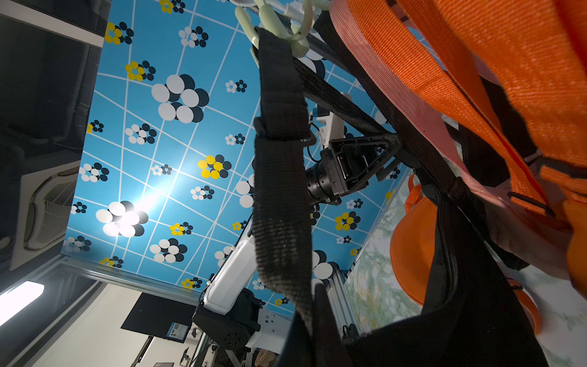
The z-distance from the camera to the spot at (412, 241) is 493 mm.
The z-distance from the camera to the spot at (133, 233) is 719 mm.
In this image, the depth of the spot at (542, 277) is roughly 312 mm.
